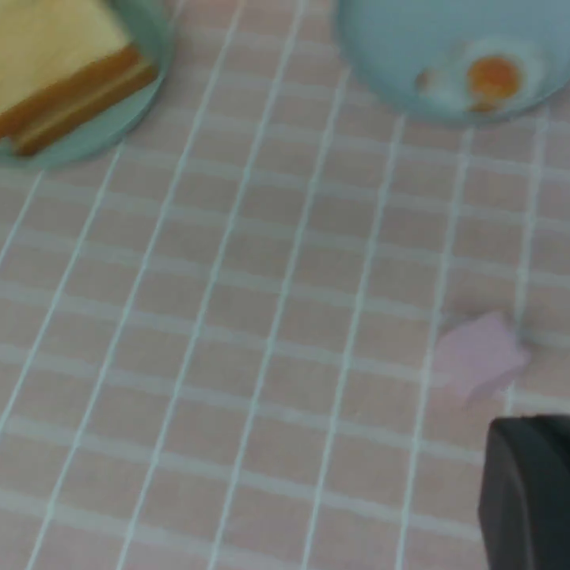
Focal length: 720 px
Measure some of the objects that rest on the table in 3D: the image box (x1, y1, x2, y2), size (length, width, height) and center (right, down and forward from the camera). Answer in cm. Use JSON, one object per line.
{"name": "pink block", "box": [432, 312, 530, 404], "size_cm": [4.3, 3.9, 3.4], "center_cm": [10.9, 4.6, 41.4]}

